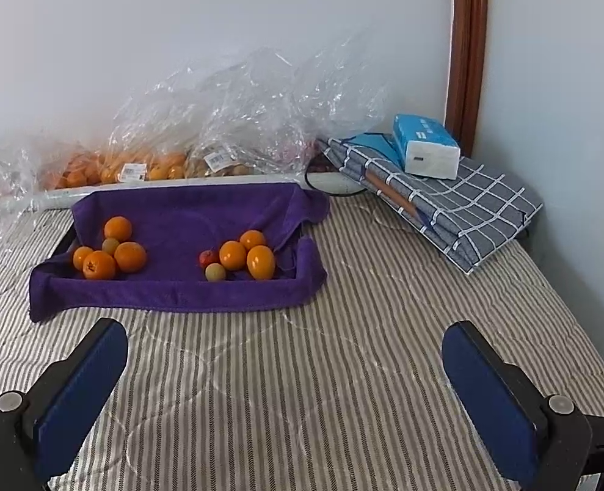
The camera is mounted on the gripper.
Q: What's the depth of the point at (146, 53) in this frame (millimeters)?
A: 573 millimeters or so.
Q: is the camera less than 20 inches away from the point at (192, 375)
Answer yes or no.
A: Yes
